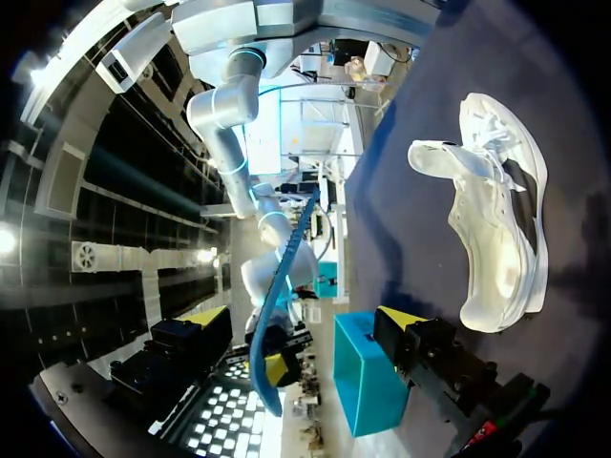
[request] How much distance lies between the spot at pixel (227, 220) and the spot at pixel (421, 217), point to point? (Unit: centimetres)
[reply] I get 733 cm.
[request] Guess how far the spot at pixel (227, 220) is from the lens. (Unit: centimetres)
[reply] The spot at pixel (227, 220) sits about 704 cm away.
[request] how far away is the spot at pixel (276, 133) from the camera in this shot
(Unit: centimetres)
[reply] That's 187 cm.
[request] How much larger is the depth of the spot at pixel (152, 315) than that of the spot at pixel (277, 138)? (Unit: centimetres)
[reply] The spot at pixel (152, 315) sits 168 cm further back.
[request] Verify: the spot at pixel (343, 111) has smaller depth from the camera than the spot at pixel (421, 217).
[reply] nope
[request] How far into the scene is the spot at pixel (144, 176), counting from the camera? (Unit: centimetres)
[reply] 322 cm from the camera.
